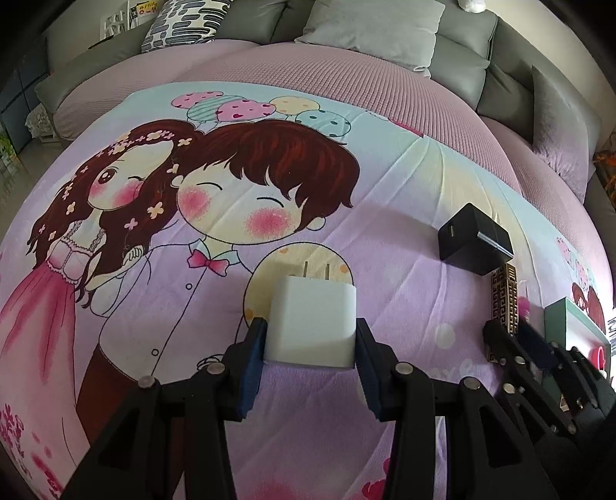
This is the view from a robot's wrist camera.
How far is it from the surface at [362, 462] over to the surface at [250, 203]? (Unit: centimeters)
around 17.4 centimeters
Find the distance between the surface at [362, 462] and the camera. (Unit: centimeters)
around 9.2 centimeters
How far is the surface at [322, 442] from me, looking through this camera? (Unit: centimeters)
around 9.6 centimeters
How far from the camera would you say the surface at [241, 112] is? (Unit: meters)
around 0.205 meters
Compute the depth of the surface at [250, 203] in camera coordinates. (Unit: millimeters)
around 152 millimeters
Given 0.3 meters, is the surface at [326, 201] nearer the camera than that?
yes
